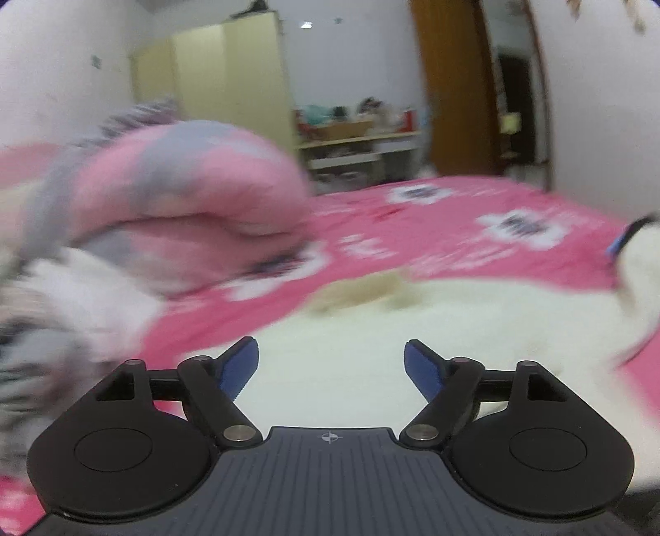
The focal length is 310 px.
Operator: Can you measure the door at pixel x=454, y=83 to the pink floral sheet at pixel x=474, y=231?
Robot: Approx. 1.87 m.
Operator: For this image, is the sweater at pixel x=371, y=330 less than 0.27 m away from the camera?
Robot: No.
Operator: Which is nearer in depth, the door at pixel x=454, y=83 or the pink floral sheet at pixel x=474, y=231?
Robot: The pink floral sheet.
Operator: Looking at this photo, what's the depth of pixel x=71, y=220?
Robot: Approx. 0.48 m.
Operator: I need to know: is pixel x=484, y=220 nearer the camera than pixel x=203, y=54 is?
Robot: Yes.
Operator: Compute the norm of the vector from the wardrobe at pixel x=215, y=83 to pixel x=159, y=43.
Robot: Approx. 0.56 m.
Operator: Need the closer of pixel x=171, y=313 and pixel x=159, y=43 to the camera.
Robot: Pixel x=171, y=313.
